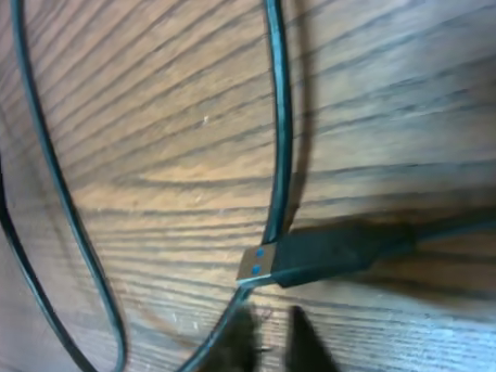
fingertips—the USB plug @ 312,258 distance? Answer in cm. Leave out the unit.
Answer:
2.1
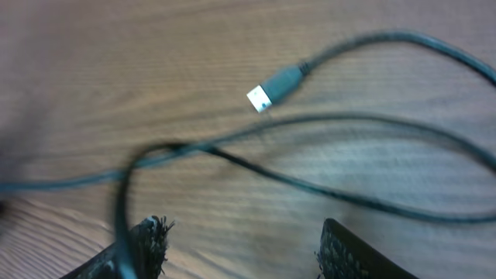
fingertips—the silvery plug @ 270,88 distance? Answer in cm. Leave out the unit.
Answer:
11.9
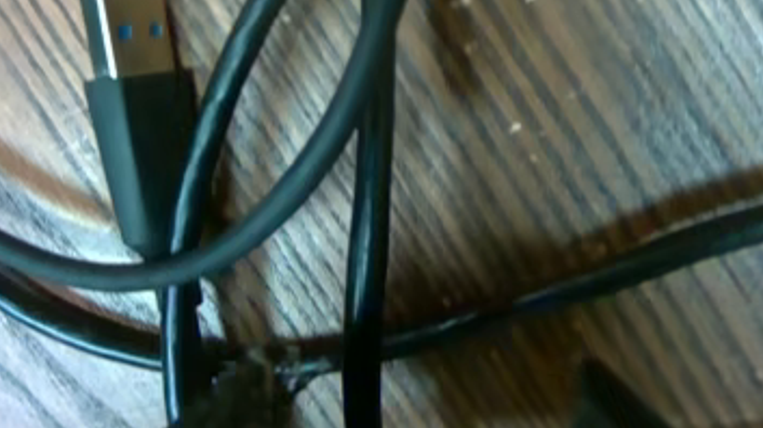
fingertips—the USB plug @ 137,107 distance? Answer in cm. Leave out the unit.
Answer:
5.9
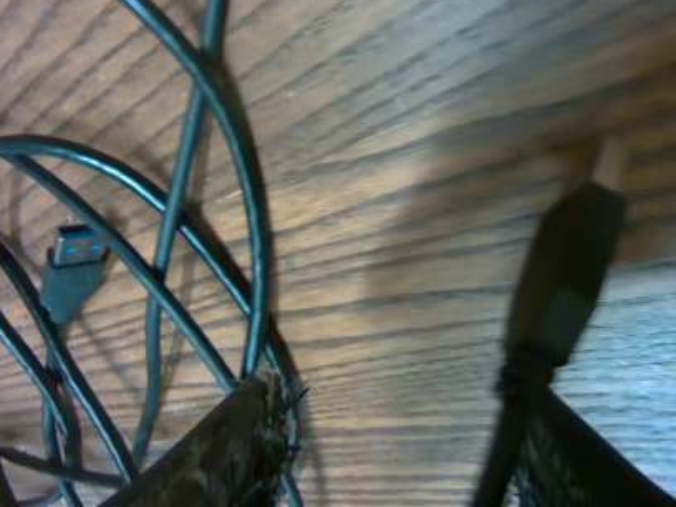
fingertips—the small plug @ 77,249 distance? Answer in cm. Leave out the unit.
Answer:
11.7
